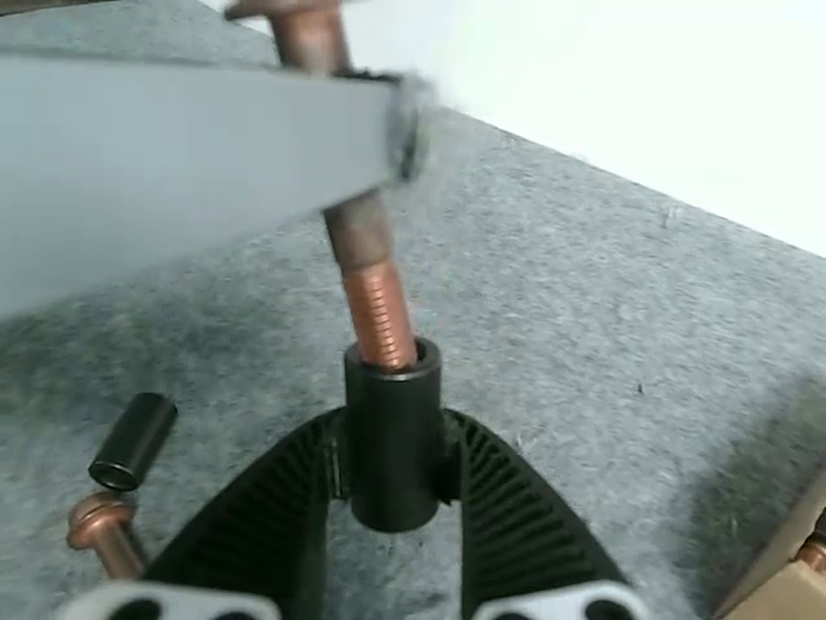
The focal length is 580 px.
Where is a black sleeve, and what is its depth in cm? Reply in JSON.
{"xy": [391, 434], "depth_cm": 10.8}
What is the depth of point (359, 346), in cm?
10.9
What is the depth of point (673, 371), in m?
0.30
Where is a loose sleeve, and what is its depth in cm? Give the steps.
Pixel: (133, 441)
Edge pixels: (113, 428), (157, 455)
Apparent size = √((157 − 113)² + (455 − 428)²) = 52 px
Real size ≈ 1.8 cm
Distance from the camera = focal length × real size ÷ apparent size = 580 × 1.8 ÷ 52 = 20.1 cm
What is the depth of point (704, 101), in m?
0.40
